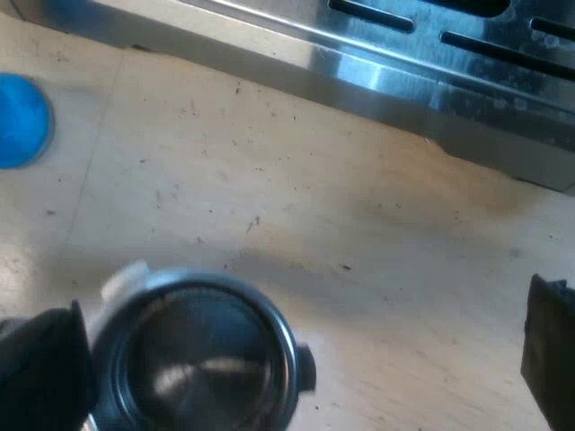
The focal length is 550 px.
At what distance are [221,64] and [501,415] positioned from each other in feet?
0.721

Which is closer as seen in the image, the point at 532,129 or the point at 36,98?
the point at 532,129

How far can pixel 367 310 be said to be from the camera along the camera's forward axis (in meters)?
0.281

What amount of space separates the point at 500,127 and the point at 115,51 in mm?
200

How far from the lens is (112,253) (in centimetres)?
29.2

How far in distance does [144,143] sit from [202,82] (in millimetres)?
45

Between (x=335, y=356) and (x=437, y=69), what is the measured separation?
147mm

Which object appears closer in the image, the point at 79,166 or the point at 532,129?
the point at 532,129

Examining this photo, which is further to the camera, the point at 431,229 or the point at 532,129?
the point at 431,229

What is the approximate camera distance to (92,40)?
0.296m

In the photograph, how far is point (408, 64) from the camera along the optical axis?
22.6 centimetres

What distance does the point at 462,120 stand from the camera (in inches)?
9.08

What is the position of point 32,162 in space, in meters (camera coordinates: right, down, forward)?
(-0.141, -0.033, 0.296)

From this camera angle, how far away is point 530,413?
273 millimetres

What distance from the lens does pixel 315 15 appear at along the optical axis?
0.229m

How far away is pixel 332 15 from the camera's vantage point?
0.750 feet

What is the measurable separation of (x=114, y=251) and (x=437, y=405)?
7.23 inches

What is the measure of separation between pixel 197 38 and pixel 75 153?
102mm

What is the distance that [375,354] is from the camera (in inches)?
11.01

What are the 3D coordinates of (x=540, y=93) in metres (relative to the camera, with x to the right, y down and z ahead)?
(0.098, -0.053, 0.221)

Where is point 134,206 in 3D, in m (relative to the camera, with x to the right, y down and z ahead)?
(-0.085, -0.010, 0.292)
